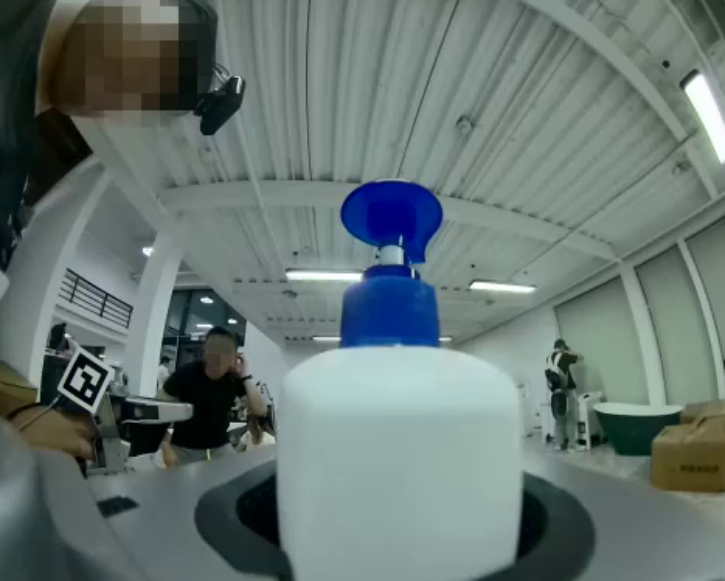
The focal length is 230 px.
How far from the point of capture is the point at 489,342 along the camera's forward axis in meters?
5.409

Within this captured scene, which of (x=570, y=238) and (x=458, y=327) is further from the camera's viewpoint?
(x=458, y=327)

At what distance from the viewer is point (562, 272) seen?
308.7 centimetres

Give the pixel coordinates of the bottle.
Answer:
(393, 518)

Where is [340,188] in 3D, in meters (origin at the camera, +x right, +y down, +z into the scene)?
(-0.192, -0.864, 1.962)

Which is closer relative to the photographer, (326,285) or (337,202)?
(337,202)

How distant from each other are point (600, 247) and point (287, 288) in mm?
4622

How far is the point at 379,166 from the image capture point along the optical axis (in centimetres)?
184.0

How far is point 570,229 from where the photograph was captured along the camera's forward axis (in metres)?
2.214

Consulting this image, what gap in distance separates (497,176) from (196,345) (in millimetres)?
8870

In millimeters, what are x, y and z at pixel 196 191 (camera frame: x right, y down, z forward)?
(-1465, -899, 1851)

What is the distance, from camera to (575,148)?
1349 millimetres

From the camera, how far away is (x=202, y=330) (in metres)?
7.204

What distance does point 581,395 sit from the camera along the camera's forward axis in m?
2.399

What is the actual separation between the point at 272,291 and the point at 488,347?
5.237 m

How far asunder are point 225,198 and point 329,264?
1587 millimetres

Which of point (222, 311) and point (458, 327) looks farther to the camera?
point (222, 311)

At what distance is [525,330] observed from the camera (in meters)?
4.279
